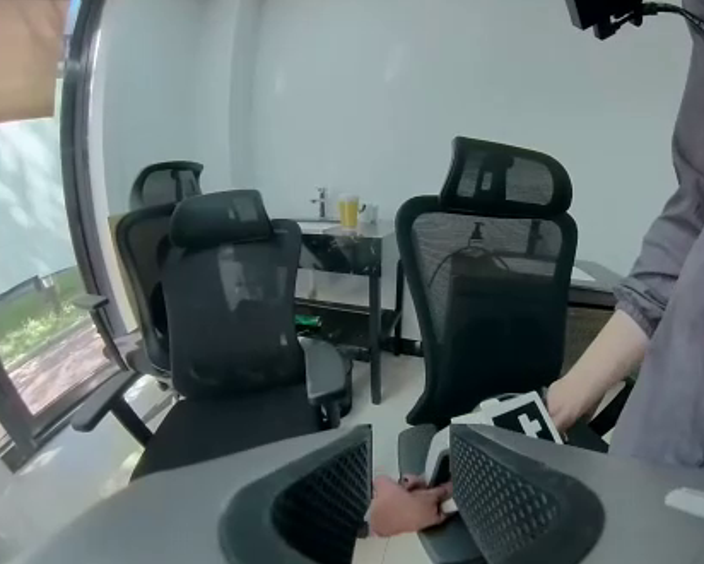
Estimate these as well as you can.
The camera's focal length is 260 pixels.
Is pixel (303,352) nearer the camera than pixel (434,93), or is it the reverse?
Pixel (303,352).
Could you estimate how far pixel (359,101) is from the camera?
133.4 cm.
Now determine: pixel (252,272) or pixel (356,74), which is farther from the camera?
Pixel (356,74).
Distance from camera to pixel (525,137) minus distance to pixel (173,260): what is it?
17.2 cm.
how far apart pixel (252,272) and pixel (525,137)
139.3 cm.
